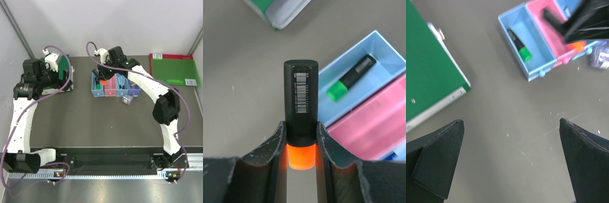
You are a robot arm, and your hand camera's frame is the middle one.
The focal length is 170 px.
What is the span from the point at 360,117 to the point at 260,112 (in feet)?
0.66

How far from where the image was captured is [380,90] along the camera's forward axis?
0.27 meters

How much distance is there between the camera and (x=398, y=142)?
23.8cm

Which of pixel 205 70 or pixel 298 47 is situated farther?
pixel 205 70

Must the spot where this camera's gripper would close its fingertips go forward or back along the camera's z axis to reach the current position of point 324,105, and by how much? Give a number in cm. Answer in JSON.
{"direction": "forward", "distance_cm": 17.0}

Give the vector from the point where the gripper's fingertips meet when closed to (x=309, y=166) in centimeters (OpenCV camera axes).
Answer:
(0.6, 3.9, 0.6)

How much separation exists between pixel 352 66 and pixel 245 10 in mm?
265

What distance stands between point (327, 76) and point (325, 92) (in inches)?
1.67

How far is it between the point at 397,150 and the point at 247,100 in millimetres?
309

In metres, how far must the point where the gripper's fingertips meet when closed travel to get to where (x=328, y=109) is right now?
0.17

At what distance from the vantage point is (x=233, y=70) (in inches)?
14.38

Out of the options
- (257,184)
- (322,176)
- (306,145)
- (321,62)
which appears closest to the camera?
(257,184)

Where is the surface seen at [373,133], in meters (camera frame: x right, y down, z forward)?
(0.126, 0.059, 0.300)

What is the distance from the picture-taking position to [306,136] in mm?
134

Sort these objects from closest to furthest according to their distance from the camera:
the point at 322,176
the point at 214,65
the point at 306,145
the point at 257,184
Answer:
the point at 257,184
the point at 322,176
the point at 306,145
the point at 214,65

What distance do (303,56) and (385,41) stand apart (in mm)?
155

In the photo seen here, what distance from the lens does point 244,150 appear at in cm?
35.2

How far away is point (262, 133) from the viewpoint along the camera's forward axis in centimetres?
34.6

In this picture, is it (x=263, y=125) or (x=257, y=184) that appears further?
(x=263, y=125)

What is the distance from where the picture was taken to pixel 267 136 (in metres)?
0.34

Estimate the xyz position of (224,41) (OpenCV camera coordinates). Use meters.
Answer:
(-0.180, -0.134, 0.373)

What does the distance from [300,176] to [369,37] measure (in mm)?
280

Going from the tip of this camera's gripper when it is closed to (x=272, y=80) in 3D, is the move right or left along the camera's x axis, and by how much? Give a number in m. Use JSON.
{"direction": "left", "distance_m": 0.067}

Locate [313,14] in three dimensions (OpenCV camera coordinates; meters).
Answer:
(0.019, -0.177, 0.336)

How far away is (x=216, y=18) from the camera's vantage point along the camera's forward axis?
37.9 cm

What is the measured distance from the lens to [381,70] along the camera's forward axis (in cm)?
30.0

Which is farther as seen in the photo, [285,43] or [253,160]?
[285,43]
